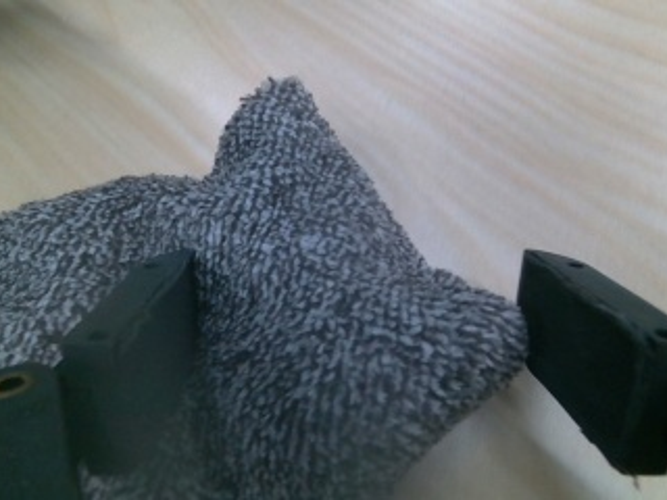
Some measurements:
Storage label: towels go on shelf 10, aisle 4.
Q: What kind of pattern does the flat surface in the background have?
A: wood grain lines
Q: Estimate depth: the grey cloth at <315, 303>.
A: 8.5 centimeters
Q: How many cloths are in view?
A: one cloth
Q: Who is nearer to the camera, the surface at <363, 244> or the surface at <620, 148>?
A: The surface at <363, 244>
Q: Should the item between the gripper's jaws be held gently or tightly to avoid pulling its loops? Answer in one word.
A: Gently
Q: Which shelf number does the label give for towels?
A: shelf 10
